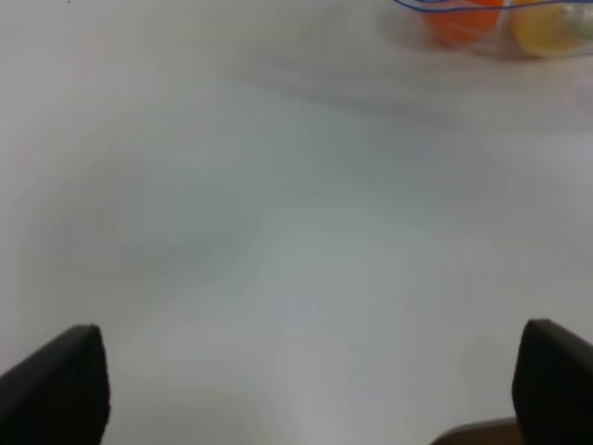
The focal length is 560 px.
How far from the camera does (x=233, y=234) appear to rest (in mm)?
468

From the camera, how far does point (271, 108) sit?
0.549 meters

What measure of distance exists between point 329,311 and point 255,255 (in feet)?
0.255

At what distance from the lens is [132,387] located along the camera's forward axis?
1.293 ft

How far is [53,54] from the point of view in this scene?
60.3cm

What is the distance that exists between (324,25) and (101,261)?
0.346 m

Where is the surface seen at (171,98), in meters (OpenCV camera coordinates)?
(-0.122, -0.119, 0.559)

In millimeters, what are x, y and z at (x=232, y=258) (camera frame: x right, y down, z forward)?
(-51, 31, 454)

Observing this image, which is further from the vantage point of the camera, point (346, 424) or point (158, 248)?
point (158, 248)

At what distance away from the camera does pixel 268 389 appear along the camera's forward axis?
38.9 cm

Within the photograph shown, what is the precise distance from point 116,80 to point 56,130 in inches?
3.20

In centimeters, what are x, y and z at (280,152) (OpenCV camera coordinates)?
(-1.4, -6.1, 51.8)

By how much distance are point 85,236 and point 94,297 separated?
5.9 centimetres

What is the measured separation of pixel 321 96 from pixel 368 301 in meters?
0.226

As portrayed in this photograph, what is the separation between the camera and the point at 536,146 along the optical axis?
513 millimetres

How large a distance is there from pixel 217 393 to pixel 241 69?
334 mm

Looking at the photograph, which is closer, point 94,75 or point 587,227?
point 587,227

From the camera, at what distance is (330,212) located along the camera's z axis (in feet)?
1.568

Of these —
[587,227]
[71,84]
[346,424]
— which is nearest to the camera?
[346,424]

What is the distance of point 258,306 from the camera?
42.8cm

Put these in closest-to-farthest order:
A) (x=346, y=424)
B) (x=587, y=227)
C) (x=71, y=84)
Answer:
(x=346, y=424)
(x=587, y=227)
(x=71, y=84)

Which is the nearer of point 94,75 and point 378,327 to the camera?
point 378,327

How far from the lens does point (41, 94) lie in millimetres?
568
